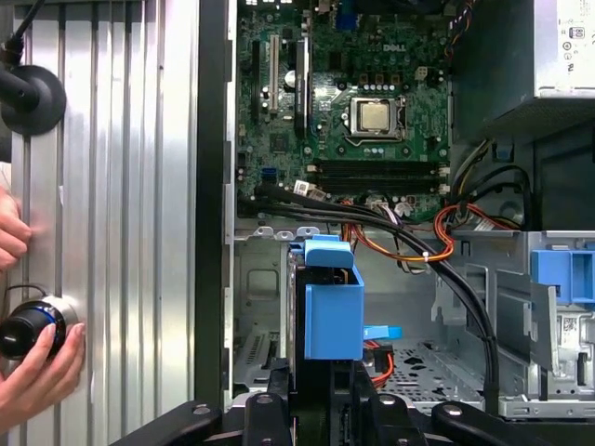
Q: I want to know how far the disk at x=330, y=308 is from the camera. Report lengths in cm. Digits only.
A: 11.8
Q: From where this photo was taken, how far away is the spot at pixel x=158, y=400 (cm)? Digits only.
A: 43.6
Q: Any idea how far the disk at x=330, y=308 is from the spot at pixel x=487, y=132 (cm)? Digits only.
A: 34.7
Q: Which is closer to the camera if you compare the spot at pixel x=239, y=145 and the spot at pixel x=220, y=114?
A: spot at pixel x=220, y=114
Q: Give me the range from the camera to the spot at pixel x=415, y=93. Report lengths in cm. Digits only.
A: 42.4
